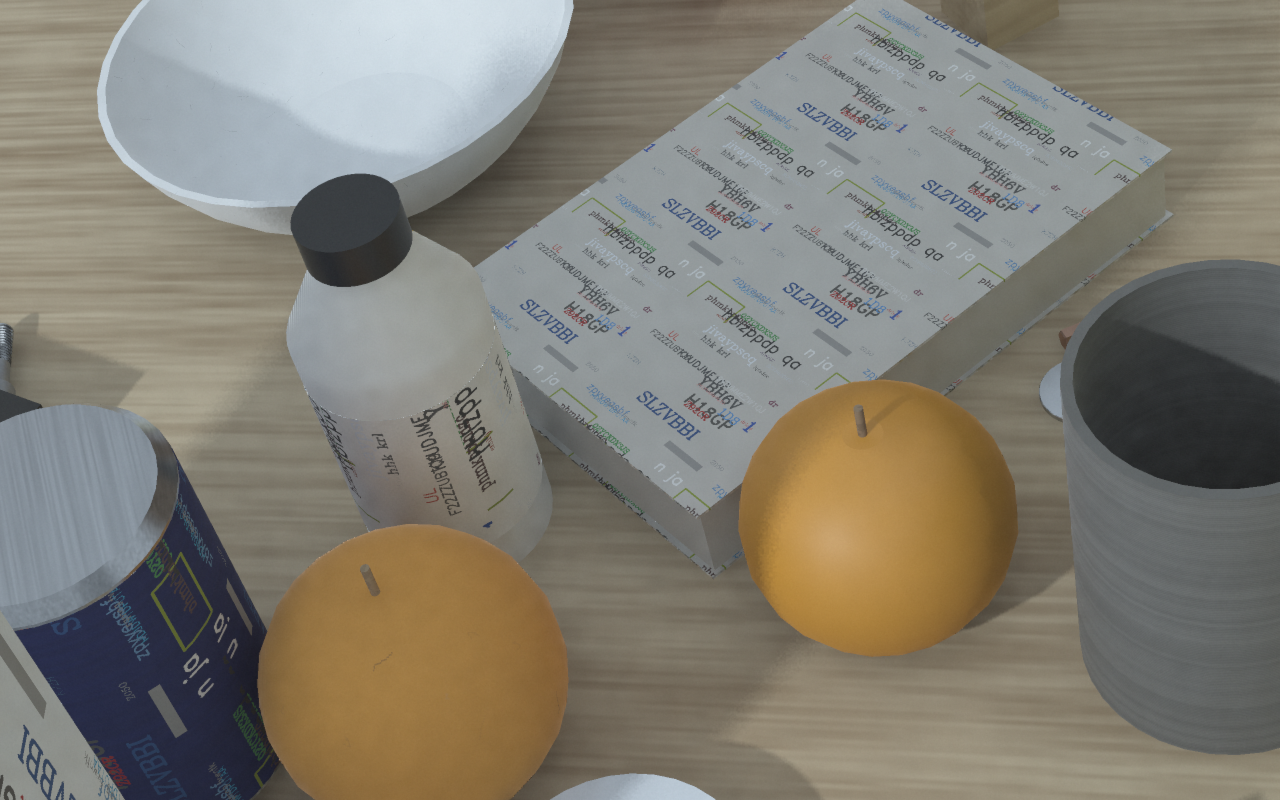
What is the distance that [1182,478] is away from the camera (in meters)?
0.619

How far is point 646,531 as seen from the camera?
676 millimetres

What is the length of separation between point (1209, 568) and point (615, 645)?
0.186m

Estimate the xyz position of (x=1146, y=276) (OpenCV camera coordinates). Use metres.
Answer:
(0.125, -0.031, 0.563)

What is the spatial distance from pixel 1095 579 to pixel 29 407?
346mm

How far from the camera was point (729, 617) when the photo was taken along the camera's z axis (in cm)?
64.9

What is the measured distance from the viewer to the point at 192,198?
29.11 inches

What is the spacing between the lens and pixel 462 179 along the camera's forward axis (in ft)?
2.466

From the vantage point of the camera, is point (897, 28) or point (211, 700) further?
point (897, 28)

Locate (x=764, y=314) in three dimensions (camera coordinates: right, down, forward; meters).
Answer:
(0.038, -0.026, 0.687)

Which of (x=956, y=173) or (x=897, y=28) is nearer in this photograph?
(x=956, y=173)

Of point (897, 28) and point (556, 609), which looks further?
point (897, 28)

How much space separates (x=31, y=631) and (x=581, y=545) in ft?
0.588

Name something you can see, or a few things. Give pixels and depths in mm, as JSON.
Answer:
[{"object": "bottle", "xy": [411, 373], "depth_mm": 610}]

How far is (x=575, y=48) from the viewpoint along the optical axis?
0.836 m

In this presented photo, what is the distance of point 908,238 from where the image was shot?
69.7cm

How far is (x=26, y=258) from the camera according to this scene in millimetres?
815

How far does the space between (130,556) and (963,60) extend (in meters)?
0.334
